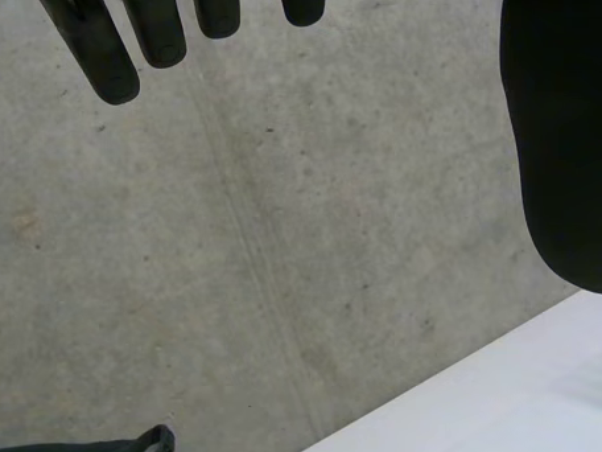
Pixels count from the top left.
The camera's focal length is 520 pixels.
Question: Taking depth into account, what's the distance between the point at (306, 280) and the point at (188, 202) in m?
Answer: 0.195 m.

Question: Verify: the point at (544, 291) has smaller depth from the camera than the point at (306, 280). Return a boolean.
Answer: False

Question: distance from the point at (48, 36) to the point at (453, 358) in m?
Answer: 0.724 m.

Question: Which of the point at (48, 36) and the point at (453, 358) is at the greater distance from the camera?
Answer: The point at (453, 358).

